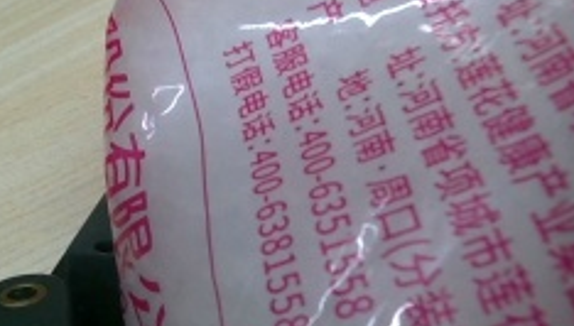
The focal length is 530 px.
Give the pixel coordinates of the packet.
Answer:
(474,194)

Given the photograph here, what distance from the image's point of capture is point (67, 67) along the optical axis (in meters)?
0.136

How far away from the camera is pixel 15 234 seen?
0.110 metres

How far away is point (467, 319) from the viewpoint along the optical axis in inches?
2.21

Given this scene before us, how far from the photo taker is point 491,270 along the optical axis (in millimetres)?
58

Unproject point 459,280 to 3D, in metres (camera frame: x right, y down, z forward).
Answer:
(0.019, 0.013, 0.058)

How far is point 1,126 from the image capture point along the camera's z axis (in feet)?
0.410

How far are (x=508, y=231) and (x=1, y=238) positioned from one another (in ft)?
0.325

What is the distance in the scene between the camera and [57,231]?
11.1 cm

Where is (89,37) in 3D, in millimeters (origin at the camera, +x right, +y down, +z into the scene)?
(-53, -33, 142)

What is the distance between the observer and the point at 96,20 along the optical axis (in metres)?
0.145

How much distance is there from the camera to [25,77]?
0.134 meters
